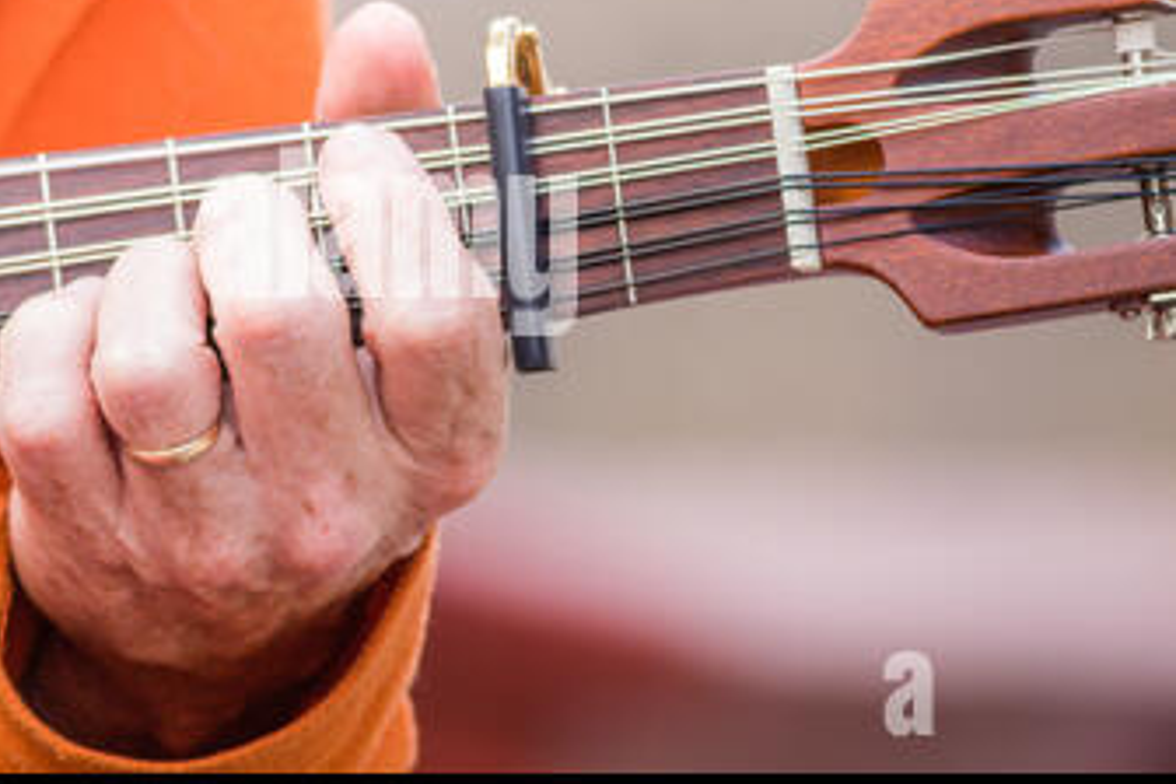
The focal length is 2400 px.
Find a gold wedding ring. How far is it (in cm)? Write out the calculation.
Pixel: (180, 449)
Opposite edges: (134, 460), (218, 435)
Size in the image = sqrt((218 - 134)^2 + (460 - 435)^2) = 88 px
Real size ≈ 1.8 cm
Distance from the camera = focal length * real size / size in the image = 2400 * 1.8 / 88 = 49.1 cm
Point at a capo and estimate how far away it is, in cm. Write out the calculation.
Pixel: (519, 190)
Opposite edges: (505, 19), (530, 372)
Size in the image = sqrt((530 - 505)^2 + (372 - 19)^2) = 354 px
Real size ≈ 7.3 cm
Distance from the camera = focal length * real size / size in the image = 2400 * 7.3 / 354 = 49.5 cm
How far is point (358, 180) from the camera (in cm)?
48.2
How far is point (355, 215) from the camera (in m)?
0.479
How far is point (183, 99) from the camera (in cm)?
65.3
